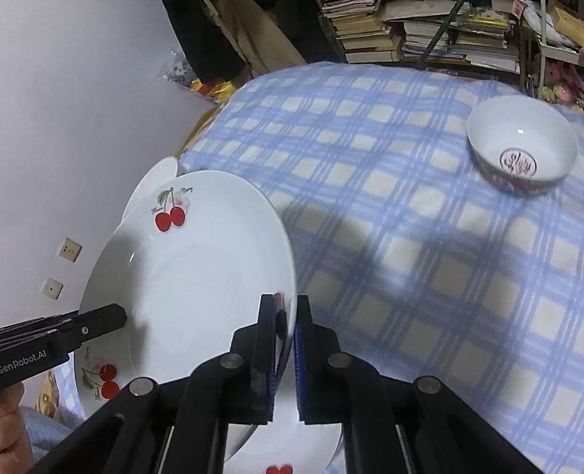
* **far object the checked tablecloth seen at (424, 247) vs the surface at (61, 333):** The checked tablecloth seen at (424, 247).
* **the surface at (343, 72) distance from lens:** 40.1 cm.
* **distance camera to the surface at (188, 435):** 5.0 cm.
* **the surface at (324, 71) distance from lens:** 42.9 cm.
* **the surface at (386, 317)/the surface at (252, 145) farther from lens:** The surface at (252, 145).
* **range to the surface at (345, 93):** 36.9 cm.
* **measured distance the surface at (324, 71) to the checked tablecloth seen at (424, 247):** 35.2 cm.
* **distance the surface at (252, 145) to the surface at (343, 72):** 18.9 cm.
